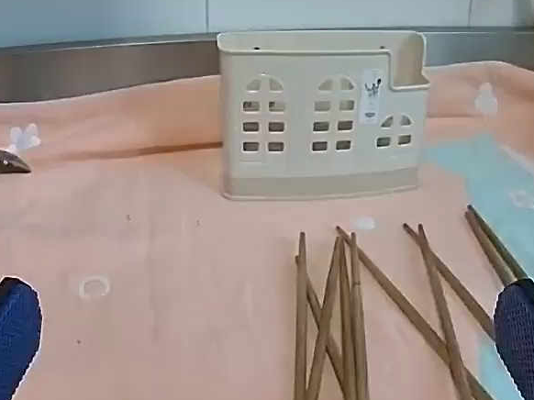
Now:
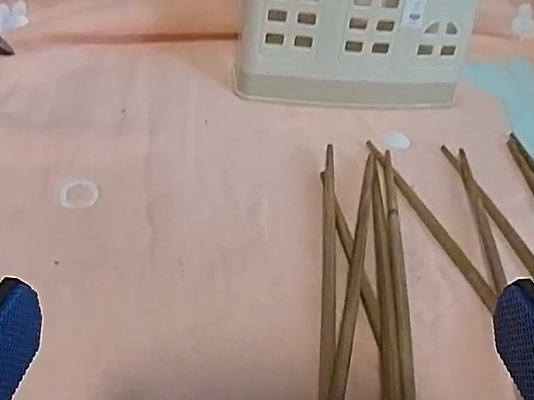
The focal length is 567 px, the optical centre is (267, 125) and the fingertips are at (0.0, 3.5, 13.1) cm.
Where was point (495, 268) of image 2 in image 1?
[446, 325]
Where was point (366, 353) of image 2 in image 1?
[331, 397]
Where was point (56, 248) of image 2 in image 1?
[77, 330]
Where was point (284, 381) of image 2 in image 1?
out of view
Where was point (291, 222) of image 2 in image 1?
[270, 300]
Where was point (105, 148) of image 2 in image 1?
[114, 249]
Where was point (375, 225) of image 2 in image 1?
[341, 295]
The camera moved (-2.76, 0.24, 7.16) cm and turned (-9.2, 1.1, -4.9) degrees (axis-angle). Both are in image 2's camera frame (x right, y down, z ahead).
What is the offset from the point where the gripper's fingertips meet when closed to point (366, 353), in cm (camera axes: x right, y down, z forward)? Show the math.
Same point in image 1: (331, 397)
Lens distortion: significant, but it mostly cancels in the depth
Corrected for the turn = (331, 397) rotated by (9.2, -1.1, 4.9) degrees = (298, 296)
Shift in x = 298 - 366 = -68 px
Pixels from centre = 298 - 267 = 31 px
Depth = (focal length · move right - pixels from centre · move ahead) / shift = (567 · (-2.76) - 31 · 7.16) / (-68) = (-1564.92 - 221.96) / (-68) = -1786.88 / (-68) = 26.3 cm
Right of the camera ≈ 4.9 cm
Down from the camera ≈ 11.3 cm
From the fingertips = (right, down, depth) - fingertips = (4.9, 11.3, 26.3) - (0.0, 3.5, 13.1) = (4.9, 7.8, 13.2) cm
Between the fingers? no
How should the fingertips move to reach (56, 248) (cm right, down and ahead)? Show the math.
Same point in image 1: (77, 330)
Lens distortion: too large to triangulate
Depth by eye ≈ 29.3 cm
Right of the camera ≈ -11.7 cm
Down from the camera ≈ 6.8 cm
From the fingertips = (right, down, depth) - fingertips = (-11.7, 6.8, 29.3) - (0.0, 3.5, 13.1) = (-11.7, 3.3, 16.2) cm
Between the fingers? no
